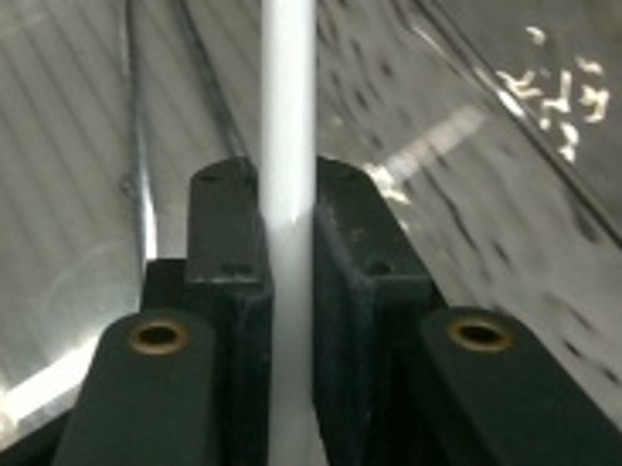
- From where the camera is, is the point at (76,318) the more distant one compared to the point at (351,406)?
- Yes
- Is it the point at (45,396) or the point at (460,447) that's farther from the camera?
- Between the point at (45,396) and the point at (460,447), the more distant from the lens is the point at (45,396).
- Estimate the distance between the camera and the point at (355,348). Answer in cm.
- The photo places the point at (355,348) at a depth of 8.0 cm.
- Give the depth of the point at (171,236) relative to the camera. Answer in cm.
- As far as I can tell, the point at (171,236) is 22.8 cm from the camera.
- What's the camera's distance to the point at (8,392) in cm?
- As far as I can tell, the point at (8,392) is 20.6 cm from the camera.
